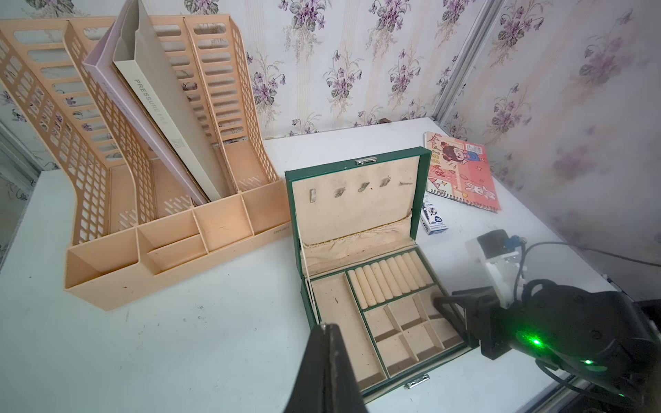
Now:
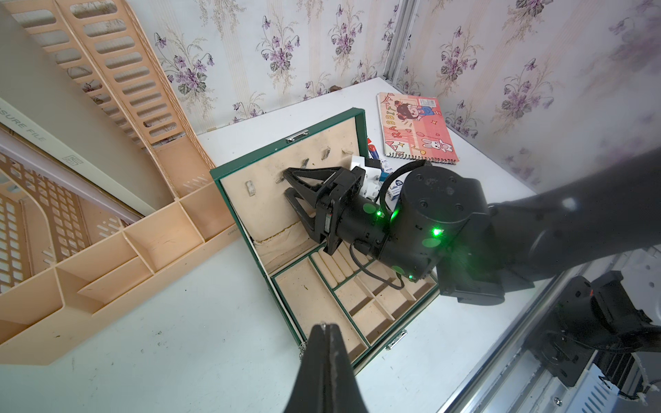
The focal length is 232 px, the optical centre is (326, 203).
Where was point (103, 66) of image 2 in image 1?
[202, 72]
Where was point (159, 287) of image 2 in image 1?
[208, 266]
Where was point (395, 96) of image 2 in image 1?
[442, 137]
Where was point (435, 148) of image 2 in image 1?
[478, 194]
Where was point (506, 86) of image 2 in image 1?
[559, 147]
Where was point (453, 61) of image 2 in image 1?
[506, 114]
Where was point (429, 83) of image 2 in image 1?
[478, 131]
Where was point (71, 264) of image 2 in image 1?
[147, 229]
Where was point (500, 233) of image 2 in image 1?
moved
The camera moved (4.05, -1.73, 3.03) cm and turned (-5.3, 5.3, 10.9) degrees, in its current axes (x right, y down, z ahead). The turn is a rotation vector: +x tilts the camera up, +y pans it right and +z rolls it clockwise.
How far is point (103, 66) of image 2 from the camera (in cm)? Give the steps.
Same point in image 1: (202, 72)
Lens distortion: small, but non-square pixels can throw off triangulation
Depth ≈ 40.3 cm
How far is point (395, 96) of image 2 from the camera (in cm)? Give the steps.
Same point in image 1: (442, 137)
Lens distortion: small, but non-square pixels can throw off triangulation
Depth ≈ 75.5 cm
